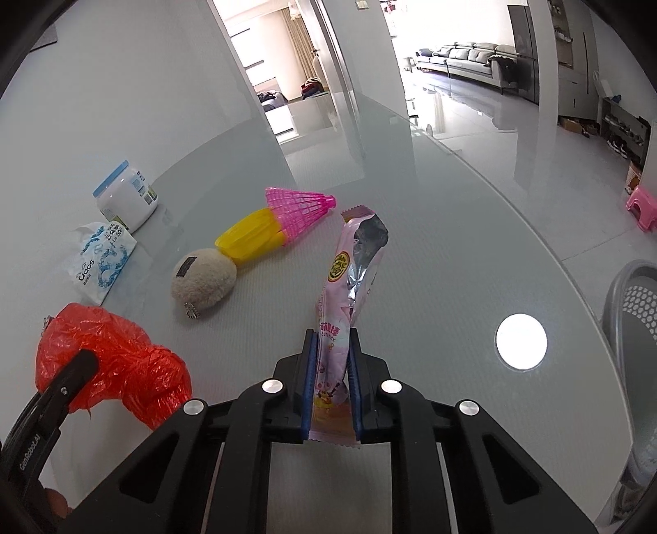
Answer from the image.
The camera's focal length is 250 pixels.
**What distance is point 169,98 from the camera at? (in meters)**
~1.121 m.

**What is the distance between the camera and point 174,100? (in meters)**
~1.164 m.

**Give the depth of point 434,363 relative to the camera. (in meters)**
~0.141 m.

**What's the depth to point 172,122? (in meters)**
~1.226 m.

**Taking depth into account, what's the distance between point 475,221 and point 174,100? (in meters)**
~1.967 m.

**Which is closest to the camera between point 475,221 and point 301,366?**
Point 301,366.

**What depth does the camera see point 338,358 at? (in meters)**
~0.099 m.

**Point 172,122 and point 301,366: distance? (in meters)**
~1.920 m.

